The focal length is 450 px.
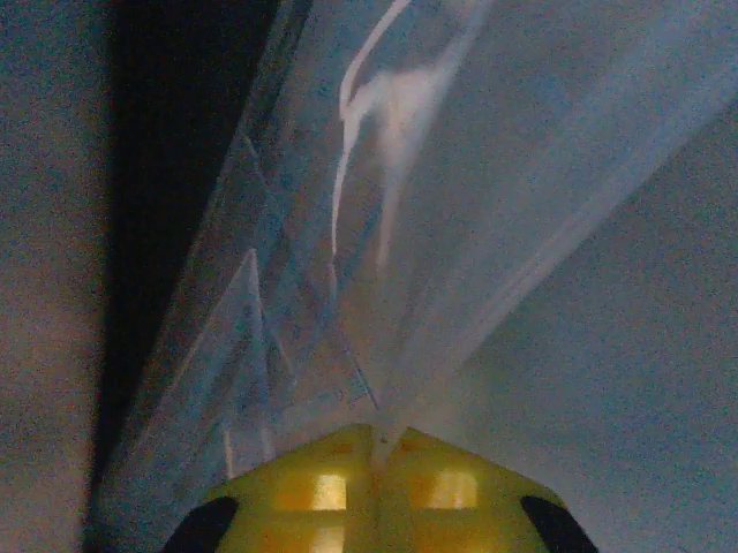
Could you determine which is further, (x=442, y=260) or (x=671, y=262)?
(x=442, y=260)

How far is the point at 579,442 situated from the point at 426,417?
45mm

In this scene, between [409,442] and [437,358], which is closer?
[409,442]

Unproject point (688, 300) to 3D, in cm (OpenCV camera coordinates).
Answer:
(7.1, 0.4, 10.0)

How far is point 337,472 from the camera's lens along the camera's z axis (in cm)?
7.1

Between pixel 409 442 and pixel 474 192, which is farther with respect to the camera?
pixel 474 192

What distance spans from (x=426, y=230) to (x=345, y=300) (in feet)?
0.12

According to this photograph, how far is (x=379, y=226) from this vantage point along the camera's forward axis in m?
0.14

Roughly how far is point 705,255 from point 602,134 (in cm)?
3.6

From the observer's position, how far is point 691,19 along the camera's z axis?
0.10 metres

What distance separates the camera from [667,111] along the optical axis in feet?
0.33

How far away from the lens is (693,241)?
98 millimetres

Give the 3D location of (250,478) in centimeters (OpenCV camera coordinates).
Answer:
(-1.8, 3.0, 6.9)

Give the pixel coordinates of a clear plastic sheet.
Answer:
[460,230]

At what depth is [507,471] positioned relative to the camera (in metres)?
0.07

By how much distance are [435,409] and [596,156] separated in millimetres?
85

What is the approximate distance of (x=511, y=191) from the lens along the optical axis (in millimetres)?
121

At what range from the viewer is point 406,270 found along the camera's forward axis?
0.455 feet
